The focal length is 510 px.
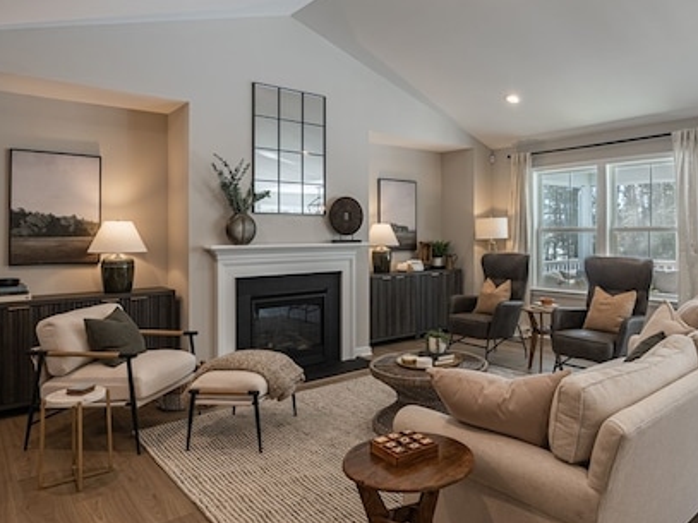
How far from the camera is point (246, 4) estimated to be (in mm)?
4206

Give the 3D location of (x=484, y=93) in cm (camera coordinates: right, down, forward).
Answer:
(149, -184, 537)

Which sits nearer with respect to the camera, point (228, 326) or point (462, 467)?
point (462, 467)

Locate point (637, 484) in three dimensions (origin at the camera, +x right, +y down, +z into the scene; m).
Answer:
(0.92, 0.71, 1.55)

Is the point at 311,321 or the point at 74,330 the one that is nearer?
the point at 74,330

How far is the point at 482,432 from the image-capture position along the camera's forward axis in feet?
6.05

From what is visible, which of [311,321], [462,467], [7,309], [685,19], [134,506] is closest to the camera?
[462,467]

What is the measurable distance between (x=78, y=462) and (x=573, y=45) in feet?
14.9

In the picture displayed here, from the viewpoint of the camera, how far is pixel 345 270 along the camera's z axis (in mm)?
5382

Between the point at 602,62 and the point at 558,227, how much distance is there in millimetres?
2459

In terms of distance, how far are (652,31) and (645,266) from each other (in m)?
2.04

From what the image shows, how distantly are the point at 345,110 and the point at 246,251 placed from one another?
185 cm

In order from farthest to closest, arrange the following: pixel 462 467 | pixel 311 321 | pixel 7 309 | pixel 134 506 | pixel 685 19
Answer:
pixel 311 321 > pixel 7 309 > pixel 685 19 > pixel 134 506 > pixel 462 467

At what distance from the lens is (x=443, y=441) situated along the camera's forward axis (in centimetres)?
182

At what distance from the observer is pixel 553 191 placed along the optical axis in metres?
6.27

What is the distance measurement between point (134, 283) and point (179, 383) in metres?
1.50

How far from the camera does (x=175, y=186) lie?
4815 millimetres

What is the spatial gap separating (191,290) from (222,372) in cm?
140

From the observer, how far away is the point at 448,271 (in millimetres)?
6540

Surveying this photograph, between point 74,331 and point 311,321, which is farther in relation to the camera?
point 311,321

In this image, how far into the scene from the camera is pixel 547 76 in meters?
4.67

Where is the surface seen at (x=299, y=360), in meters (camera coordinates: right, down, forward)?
(-0.45, 0.96, 5.23)

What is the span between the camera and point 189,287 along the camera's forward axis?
183 inches
